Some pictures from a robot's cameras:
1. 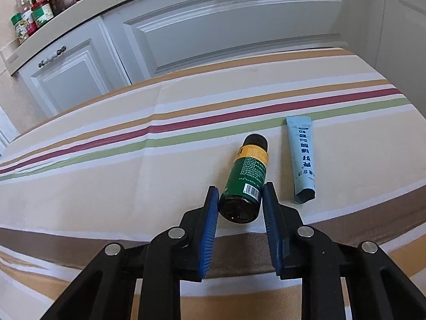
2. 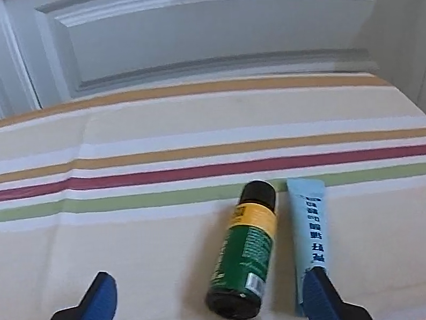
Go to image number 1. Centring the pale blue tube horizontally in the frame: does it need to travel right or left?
left

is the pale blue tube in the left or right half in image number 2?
right

